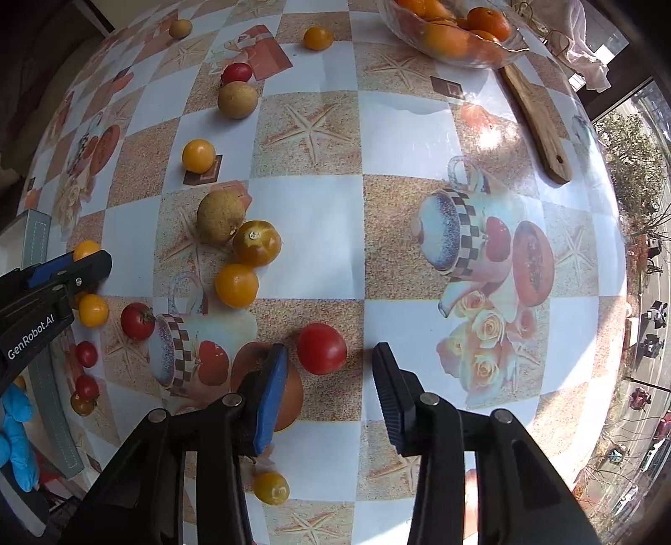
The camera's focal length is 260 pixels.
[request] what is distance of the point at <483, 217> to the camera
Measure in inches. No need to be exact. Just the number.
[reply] 5
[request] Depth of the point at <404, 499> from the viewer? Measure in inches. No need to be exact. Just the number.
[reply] 5
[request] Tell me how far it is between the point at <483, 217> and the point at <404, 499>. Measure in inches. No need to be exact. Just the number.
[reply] 7
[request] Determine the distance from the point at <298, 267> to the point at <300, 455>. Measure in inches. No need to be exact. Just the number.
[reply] 4
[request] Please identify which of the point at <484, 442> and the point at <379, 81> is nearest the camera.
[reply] point at <484, 442>
